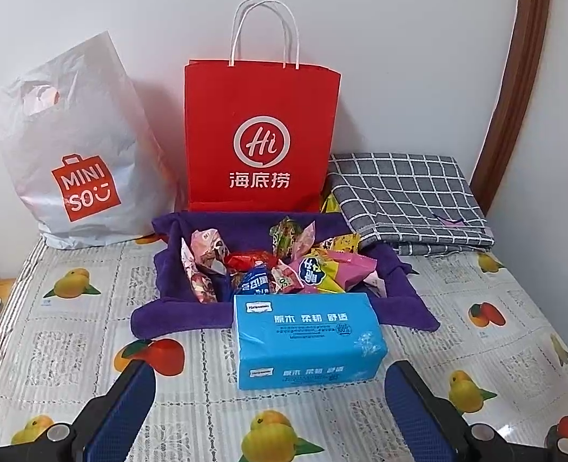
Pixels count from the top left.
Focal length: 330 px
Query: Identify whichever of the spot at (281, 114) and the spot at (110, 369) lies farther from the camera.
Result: spot at (281, 114)
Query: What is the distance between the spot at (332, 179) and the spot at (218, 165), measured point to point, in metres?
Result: 0.218
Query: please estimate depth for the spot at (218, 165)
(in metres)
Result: 0.502
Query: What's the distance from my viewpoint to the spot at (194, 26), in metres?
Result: 0.457
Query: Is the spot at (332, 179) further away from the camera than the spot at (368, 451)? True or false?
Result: true
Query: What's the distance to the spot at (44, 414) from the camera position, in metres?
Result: 0.242
